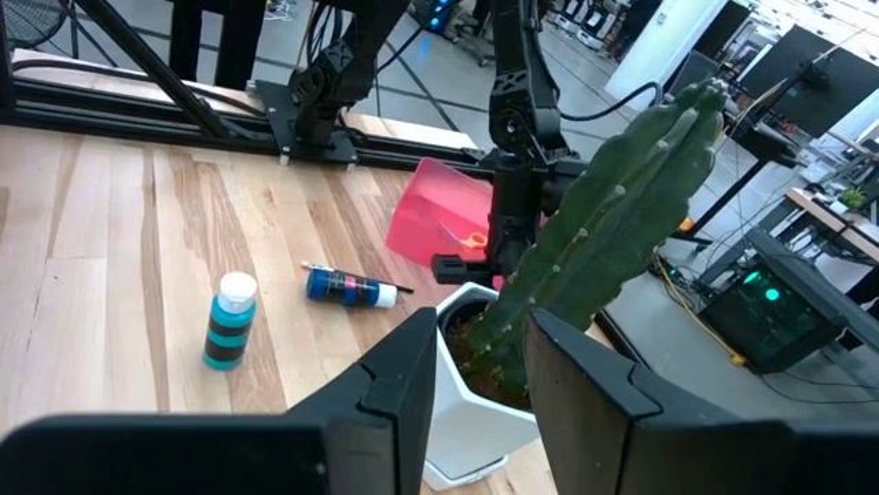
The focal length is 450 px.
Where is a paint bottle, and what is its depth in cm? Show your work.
Position in the image: (234, 304)
Opposite edges: (211, 316), (251, 326)
Size in the image = √((251 − 211)² + (326 − 316)²) = 41 px
True size ≈ 3.2 cm
Distance = focal length × true size ÷ size in the image = 450 × 3.2 ÷ 41 = 35.1 cm
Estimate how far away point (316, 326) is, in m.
0.477
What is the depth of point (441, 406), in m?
0.340
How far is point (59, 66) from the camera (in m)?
0.603
